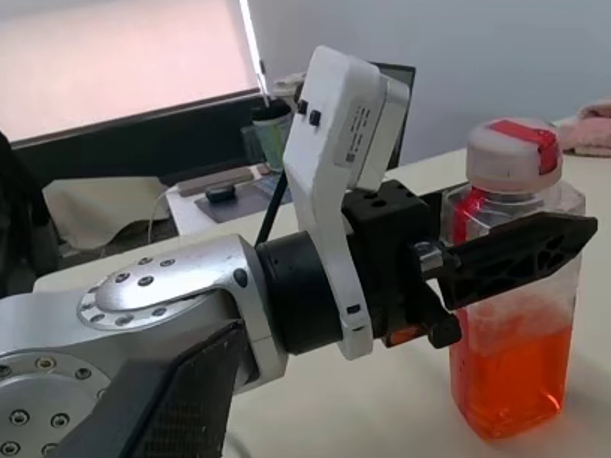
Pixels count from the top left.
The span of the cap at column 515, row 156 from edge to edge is 3.7 cm.
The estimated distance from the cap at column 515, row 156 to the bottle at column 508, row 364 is 10.5 cm.
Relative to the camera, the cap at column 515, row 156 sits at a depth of 22.8 cm.
